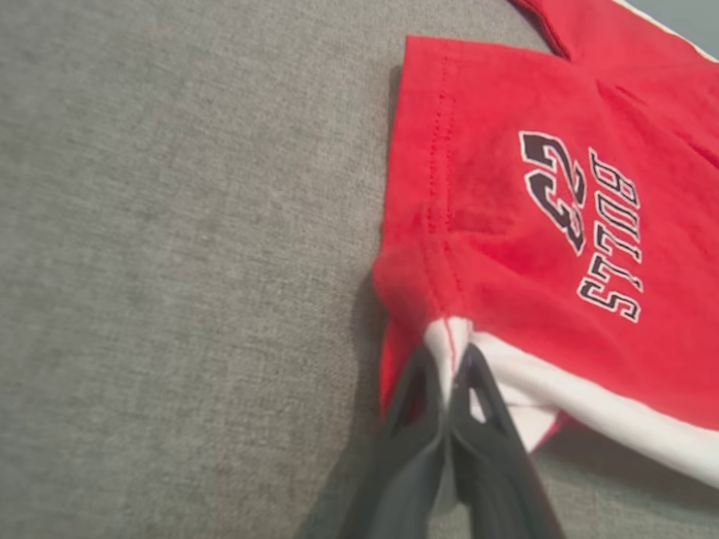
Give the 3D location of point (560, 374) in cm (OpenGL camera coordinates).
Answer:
(4.8, -2.5, -11.3)

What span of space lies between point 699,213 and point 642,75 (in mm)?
89

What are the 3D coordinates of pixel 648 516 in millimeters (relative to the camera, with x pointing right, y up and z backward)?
(77, -67, -119)

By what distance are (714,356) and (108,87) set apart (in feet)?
0.632

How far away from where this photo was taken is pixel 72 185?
0.121 metres

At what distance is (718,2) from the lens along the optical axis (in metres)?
0.606

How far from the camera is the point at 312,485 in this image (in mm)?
103

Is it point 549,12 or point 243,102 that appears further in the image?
point 549,12

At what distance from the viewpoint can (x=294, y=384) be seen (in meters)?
0.112

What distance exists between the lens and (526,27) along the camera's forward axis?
0.241 metres

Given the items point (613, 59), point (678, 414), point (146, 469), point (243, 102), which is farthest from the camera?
point (613, 59)

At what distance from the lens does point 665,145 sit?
0.638 ft

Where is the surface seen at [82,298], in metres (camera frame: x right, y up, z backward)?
(-0.053, -0.006, -0.109)

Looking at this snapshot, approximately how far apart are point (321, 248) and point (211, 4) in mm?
89

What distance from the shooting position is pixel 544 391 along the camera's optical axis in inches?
4.37

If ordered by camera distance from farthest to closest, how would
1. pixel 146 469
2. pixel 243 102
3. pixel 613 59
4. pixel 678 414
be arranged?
1. pixel 613 59
2. pixel 243 102
3. pixel 678 414
4. pixel 146 469

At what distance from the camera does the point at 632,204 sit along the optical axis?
0.558ft

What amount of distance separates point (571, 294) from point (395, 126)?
0.073m

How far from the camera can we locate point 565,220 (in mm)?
141

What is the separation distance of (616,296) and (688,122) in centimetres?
13.2

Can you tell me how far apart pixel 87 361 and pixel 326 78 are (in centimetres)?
10.6

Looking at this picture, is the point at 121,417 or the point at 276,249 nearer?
the point at 121,417

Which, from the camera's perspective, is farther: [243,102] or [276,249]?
[243,102]
